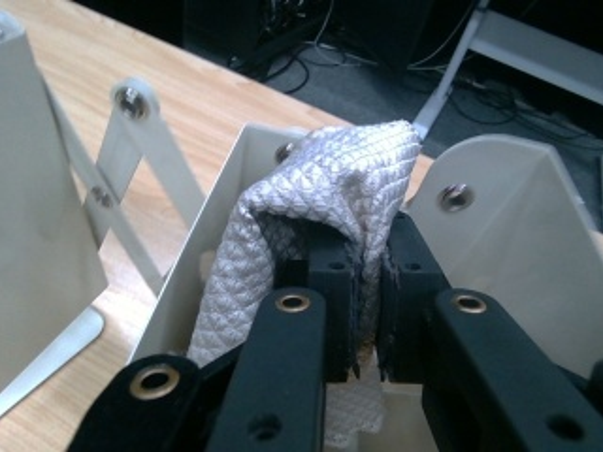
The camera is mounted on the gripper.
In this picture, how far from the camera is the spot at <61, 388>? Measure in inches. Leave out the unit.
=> 8.0
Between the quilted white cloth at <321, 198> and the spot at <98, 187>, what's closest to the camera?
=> quilted white cloth at <321, 198>
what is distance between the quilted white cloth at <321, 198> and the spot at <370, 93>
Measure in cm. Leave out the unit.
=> 165.7
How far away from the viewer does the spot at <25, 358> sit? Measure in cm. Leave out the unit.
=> 20.0
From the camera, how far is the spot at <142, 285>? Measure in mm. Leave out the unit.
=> 245
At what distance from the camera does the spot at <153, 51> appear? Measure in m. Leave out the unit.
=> 0.411
